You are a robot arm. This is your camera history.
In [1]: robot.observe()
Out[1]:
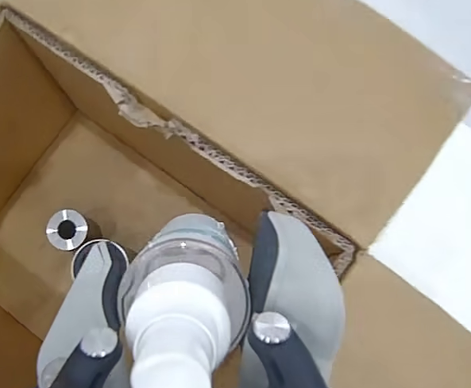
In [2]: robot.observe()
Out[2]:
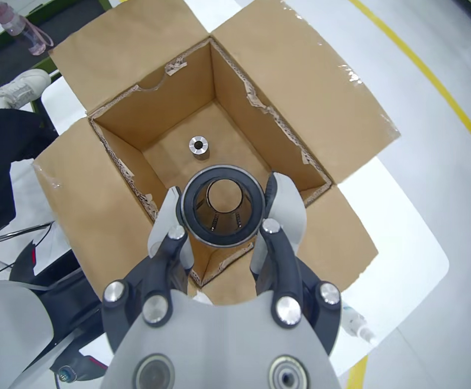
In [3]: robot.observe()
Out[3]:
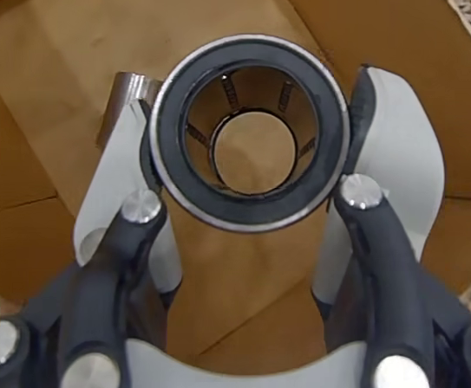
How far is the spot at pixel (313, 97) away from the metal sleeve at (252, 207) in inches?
I get 1.2 inches.
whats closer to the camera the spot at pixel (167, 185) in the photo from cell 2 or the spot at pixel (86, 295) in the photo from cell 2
The nearer one is the spot at pixel (167, 185) in the photo from cell 2.
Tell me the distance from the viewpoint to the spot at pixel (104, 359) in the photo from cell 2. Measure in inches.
The spot at pixel (104, 359) in the photo from cell 2 sits about 21.6 inches away.
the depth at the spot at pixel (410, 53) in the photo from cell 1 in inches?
That's 9.7 inches.
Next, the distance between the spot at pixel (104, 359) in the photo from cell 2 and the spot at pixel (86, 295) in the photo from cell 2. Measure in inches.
Straight line: 8.9 inches.
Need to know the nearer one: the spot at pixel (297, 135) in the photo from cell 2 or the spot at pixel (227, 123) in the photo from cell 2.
Looks like the spot at pixel (297, 135) in the photo from cell 2.
